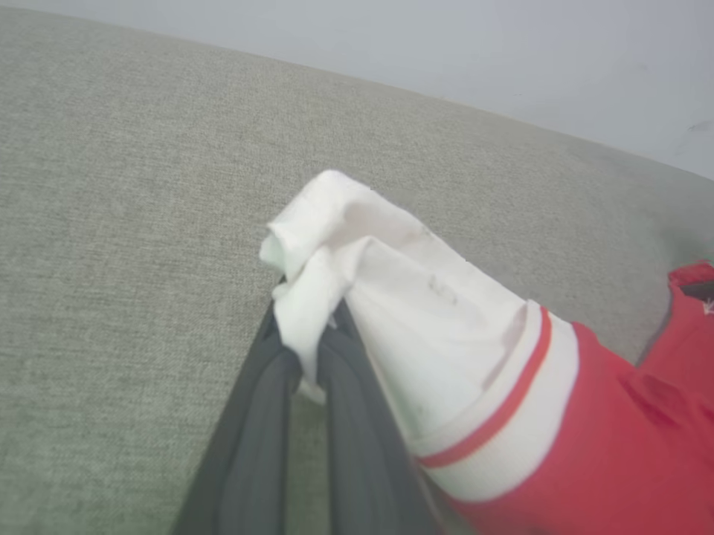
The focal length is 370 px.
Which of these two is further from the camera: the spot at pixel (703, 216), the spot at pixel (491, 337)? Reply in plain English. When the spot at pixel (703, 216) and the spot at pixel (491, 337) are compared by camera distance, the farther is the spot at pixel (703, 216).
Which has the lower depth value, the spot at pixel (404, 302) or the spot at pixel (254, 310)? Reply in plain English. Of the spot at pixel (404, 302) and the spot at pixel (254, 310), the shallower in depth is the spot at pixel (404, 302).
What's the range from the camera to the spot at pixel (562, 212)? Reply in plain English. The scene depth at the spot at pixel (562, 212) is 26.5 cm.
Is the camera closer to the spot at pixel (116, 368) than to the spot at pixel (105, 229)? Answer yes or no. yes
Let me check the distance from the spot at pixel (562, 212) to the spot at pixel (703, 216). Reply in plain English. The distance separating the spot at pixel (562, 212) and the spot at pixel (703, 216) is roughly 20.5 cm.
